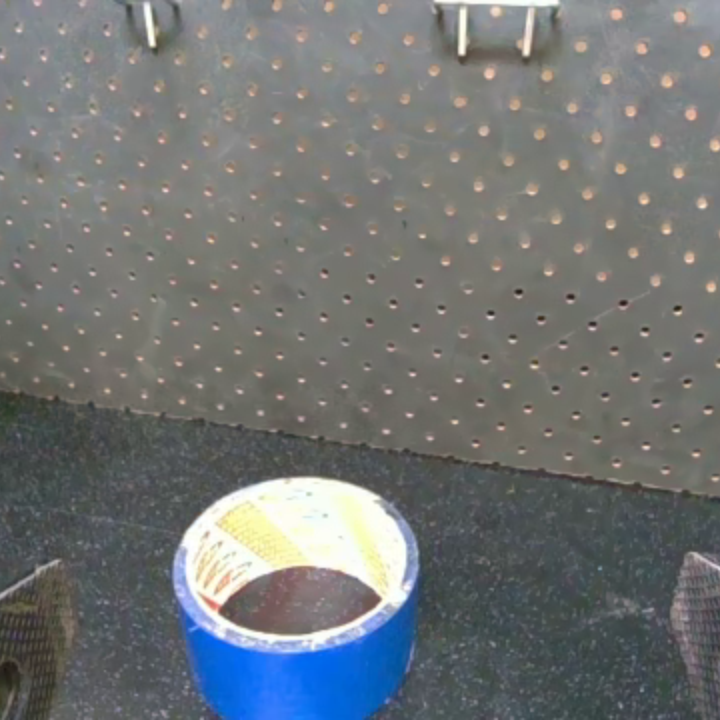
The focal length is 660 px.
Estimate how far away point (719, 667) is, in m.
0.087
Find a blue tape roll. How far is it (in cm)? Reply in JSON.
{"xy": [269, 677], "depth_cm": 22.1}
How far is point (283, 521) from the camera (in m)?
0.284
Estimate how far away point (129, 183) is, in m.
0.357
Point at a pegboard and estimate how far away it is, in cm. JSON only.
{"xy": [621, 259], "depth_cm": 31.4}
